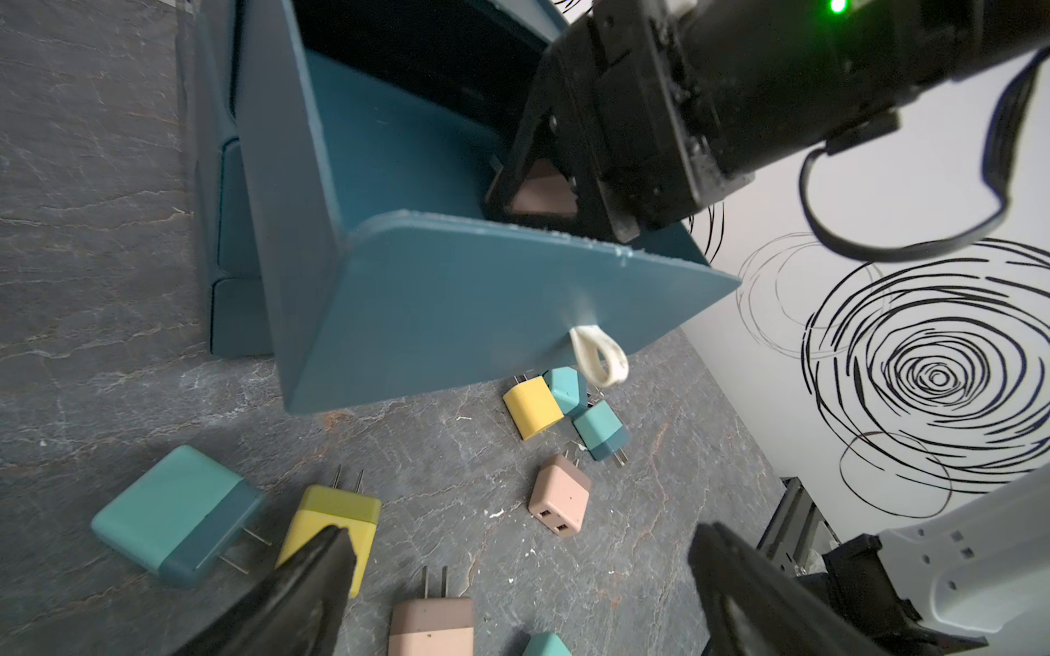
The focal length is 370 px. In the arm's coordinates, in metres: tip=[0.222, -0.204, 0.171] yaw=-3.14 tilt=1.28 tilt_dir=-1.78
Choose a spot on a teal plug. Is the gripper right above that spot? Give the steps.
Teal plug: at (173, 520)
Spot straight below the gripper: (340, 619)
Offset right in the image ≈ -0.086 m
Offset up in the image ≈ 0.024 m
Image right, in the arm's axes = (cos(yaw), sin(yaw)) = (cos(-3.14), sin(-3.14)) = (-1.000, -0.002)
Image up, in the arm's axes = (-sin(yaw), cos(yaw)) = (0.002, -1.000)
Move = offset right × image right + offset up × image up = -0.086 × (-1.000, -0.002) + 0.024 × (0.002, -1.000) = (0.086, -0.024) m
Target = tip + move = (0.222, -0.204) + (0.086, -0.024) = (0.308, -0.228) m
Length of the move = √(0.086² + (-0.024)²) = 0.089 m
Lined up (within 0.02 m)? 0.089 ≥ 0.02, so no
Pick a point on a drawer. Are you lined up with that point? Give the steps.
Drawer: at (417, 297)
Spot straight below the gripper: (340, 619)
Offset right in the image ≈ -0.048 m, ignoring height (the point only appears right of the landing spot because of the viewpoint)
Offset up in the image ≈ 0.029 m
Image right, in the arm's axes = (cos(yaw), sin(yaw)) = (cos(-3.14), sin(-3.14)) = (-1.000, -0.002)
Image up, in the arm's axes = (-sin(yaw), cos(yaw)) = (0.002, -1.000)
Move = offset right × image right + offset up × image up = -0.048 × (-1.000, -0.002) + 0.029 × (0.002, -1.000) = (0.048, -0.029) m
Target = tip + move = (0.222, -0.204) + (0.048, -0.029) = (0.270, -0.233) m
Length of the move = √(0.048² + (-0.029)²) = 0.056 m
Lined up (within 0.02 m)? 0.056 ≥ 0.02, so no
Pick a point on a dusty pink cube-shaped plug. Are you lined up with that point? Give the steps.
Dusty pink cube-shaped plug: at (559, 493)
Spot straight below the gripper: (340, 619)
Offset right in the image ≈ 0.135 m
Offset up in the image ≈ 0.082 m
Image right, in the arm's axes = (cos(yaw), sin(yaw)) = (cos(-3.14), sin(-3.14)) = (-1.000, -0.002)
Image up, in the arm's axes = (-sin(yaw), cos(yaw)) = (0.002, -1.000)
Move = offset right × image right + offset up × image up = 0.135 × (-1.000, -0.002) + 0.082 × (0.002, -1.000) = (-0.135, -0.082) m
Target = tip + move = (0.222, -0.204) + (-0.135, -0.082) = (0.087, -0.286) m
Length of the move = √((-0.135)² + (-0.082)²) = 0.158 m
Lined up (within 0.02 m)? 0.158 ≥ 0.02, so no
